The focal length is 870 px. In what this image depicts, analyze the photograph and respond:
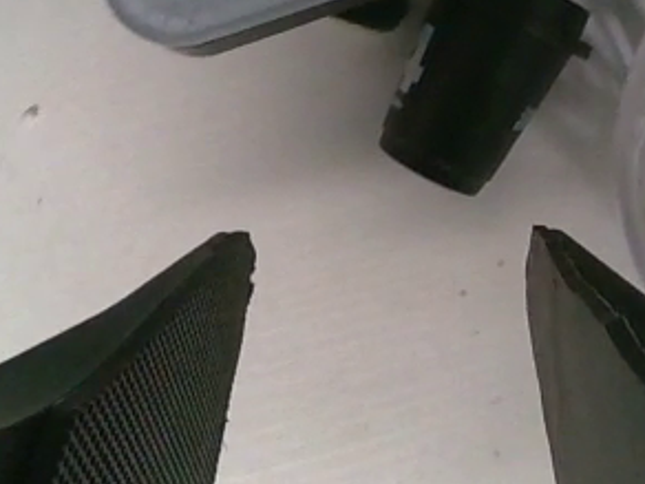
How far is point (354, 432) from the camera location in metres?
0.196

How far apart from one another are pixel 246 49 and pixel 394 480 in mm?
102

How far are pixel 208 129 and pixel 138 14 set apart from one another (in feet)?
0.163

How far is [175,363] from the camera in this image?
0.366 ft

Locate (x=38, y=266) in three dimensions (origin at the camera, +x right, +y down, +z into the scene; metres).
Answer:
(-0.067, 0.005, 0.213)

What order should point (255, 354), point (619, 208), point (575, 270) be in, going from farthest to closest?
point (255, 354) > point (619, 208) > point (575, 270)

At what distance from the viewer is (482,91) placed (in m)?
0.164

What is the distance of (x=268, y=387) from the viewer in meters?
0.201

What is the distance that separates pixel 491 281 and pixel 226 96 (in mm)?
74

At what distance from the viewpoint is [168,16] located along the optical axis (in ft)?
0.507

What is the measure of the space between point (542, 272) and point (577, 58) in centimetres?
6.7

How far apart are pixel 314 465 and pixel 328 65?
8.9 cm

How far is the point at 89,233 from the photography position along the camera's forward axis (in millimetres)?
210

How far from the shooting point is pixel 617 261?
7.18 inches

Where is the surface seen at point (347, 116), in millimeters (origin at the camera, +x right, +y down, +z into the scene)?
(6, -29, 195)

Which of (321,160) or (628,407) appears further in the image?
(321,160)

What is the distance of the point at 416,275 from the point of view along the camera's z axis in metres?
0.192

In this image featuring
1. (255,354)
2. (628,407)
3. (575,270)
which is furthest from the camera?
(255,354)

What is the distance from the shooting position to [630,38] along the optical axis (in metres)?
0.180

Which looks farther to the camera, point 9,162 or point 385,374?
point 9,162

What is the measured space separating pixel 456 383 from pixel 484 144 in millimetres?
54

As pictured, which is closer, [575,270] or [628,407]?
[628,407]

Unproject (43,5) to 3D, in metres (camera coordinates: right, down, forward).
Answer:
(-0.068, -0.058, 0.212)
